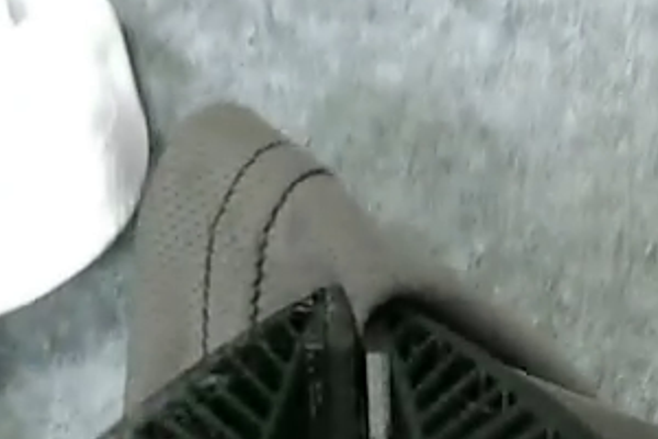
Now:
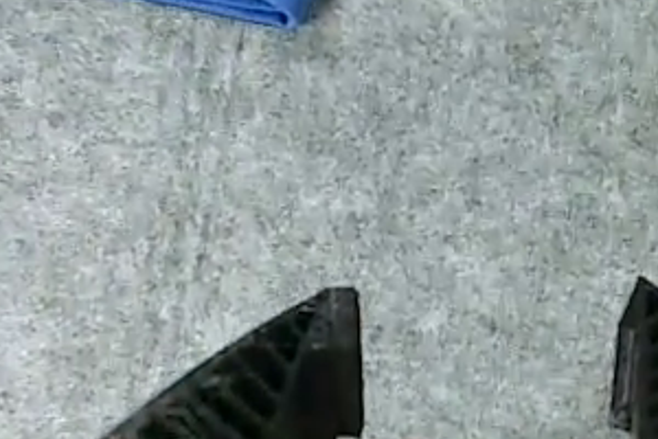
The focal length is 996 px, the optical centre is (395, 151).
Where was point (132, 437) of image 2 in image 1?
on the gripper
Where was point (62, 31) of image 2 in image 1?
out of view
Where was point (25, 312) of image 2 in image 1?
out of view
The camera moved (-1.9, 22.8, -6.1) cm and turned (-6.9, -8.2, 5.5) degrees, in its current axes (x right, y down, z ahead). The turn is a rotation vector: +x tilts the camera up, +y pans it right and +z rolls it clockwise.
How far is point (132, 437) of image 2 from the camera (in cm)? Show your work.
In image 1: it moves with the camera, so can't triangulate
Depth by eye ~ 9.9 cm
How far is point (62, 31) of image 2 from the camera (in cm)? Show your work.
In image 1: out of view, so can't triangulate
Depth by eye ~ 24.2 cm
